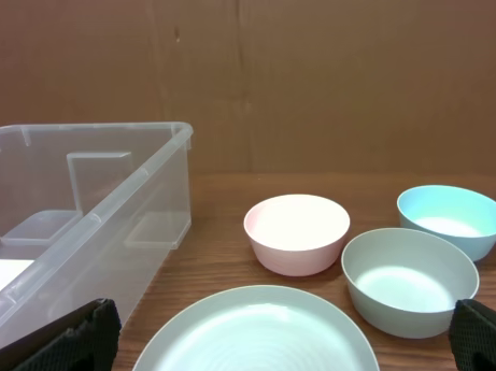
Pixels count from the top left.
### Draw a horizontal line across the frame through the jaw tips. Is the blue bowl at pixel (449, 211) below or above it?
above

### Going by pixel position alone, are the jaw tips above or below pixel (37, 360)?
above

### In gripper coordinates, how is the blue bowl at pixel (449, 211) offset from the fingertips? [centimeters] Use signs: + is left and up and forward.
(-21.9, -14.1, 33.4)

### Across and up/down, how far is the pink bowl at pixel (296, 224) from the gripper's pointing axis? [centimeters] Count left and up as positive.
(-1.9, -15.2)

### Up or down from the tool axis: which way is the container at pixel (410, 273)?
down

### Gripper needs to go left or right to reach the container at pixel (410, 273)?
right

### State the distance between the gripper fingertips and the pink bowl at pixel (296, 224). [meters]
0.354

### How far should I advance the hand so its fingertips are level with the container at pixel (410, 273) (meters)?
0.232

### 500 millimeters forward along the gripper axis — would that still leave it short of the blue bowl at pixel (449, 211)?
no

